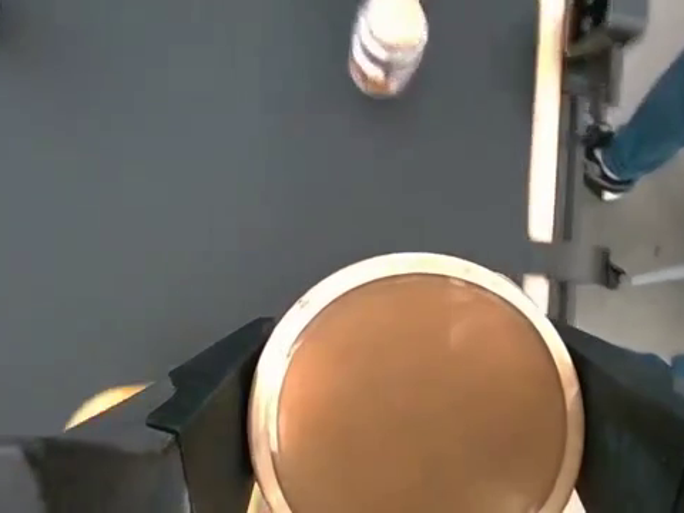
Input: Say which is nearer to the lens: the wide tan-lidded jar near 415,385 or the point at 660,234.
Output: It's the wide tan-lidded jar near 415,385.
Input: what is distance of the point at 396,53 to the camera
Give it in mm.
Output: About 256mm from the camera.
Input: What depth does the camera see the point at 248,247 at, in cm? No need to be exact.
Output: It's 31cm away.
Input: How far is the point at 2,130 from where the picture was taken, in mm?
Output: It's 298mm away.
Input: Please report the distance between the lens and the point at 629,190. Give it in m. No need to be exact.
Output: About 1.06m.
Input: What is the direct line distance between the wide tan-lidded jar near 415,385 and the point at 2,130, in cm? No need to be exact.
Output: About 33cm.
